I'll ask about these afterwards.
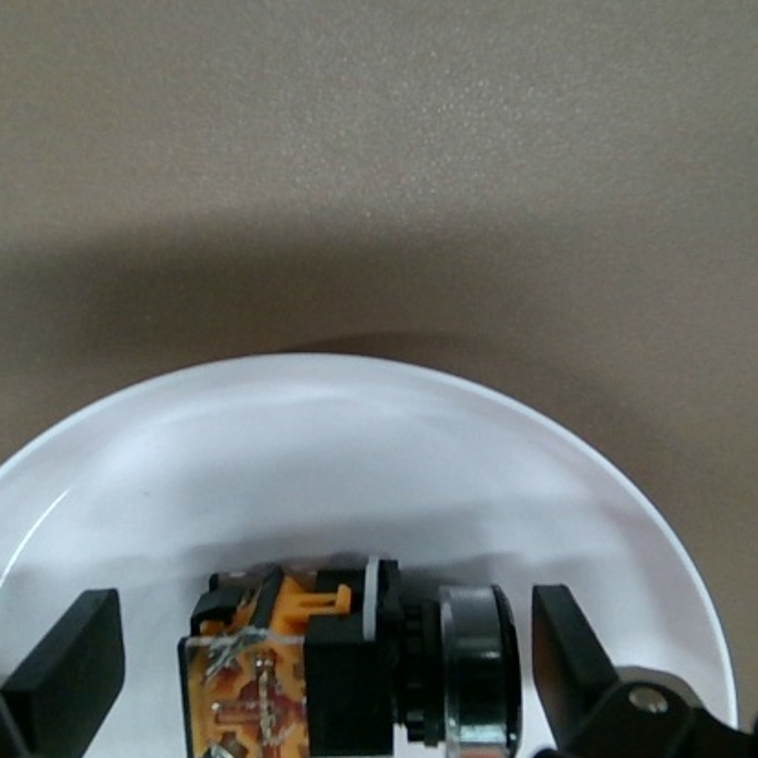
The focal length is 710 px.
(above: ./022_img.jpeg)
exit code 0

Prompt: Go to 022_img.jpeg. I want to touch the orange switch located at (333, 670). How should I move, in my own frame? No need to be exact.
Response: right 0 cm, down 0 cm and back 3 cm

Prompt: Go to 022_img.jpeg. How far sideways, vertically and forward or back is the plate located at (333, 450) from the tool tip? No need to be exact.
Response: right 0 cm, up 4 cm and back 1 cm

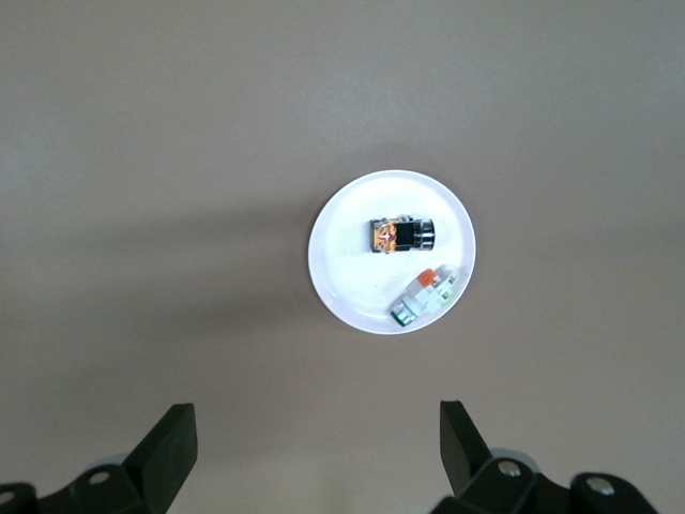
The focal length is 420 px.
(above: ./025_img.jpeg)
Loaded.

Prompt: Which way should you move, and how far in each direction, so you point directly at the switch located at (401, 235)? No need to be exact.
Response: right 7 cm and up 5 cm

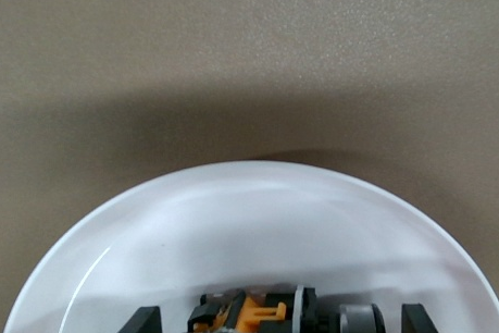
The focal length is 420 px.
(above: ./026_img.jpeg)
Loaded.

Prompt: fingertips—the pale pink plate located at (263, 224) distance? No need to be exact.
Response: approximately 4 cm

